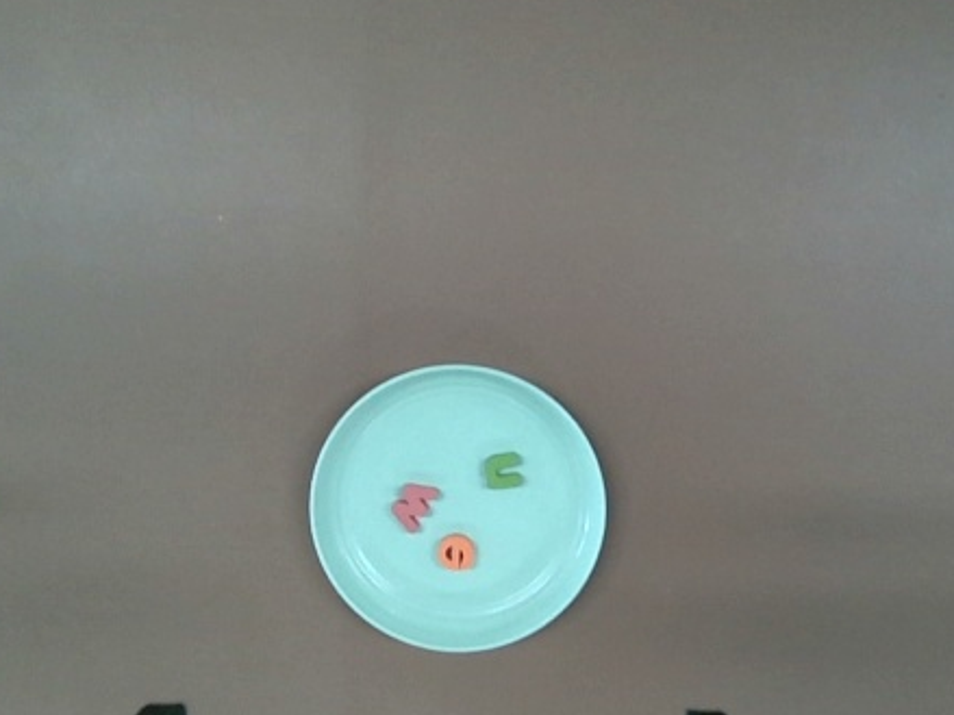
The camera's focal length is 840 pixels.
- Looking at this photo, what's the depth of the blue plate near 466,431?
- Depth: 0.576 m.
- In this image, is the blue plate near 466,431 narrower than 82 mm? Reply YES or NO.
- NO
